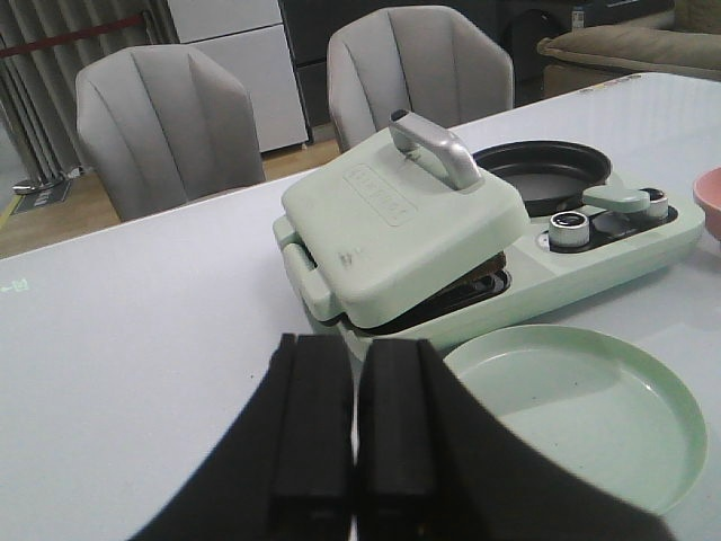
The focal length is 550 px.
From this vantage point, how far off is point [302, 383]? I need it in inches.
3.8 in

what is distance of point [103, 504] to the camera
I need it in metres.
0.405 m

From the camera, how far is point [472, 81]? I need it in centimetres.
139.9 cm

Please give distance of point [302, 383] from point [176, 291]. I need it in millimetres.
604 mm

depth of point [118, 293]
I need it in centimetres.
67.8 cm

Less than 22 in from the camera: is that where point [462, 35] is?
No

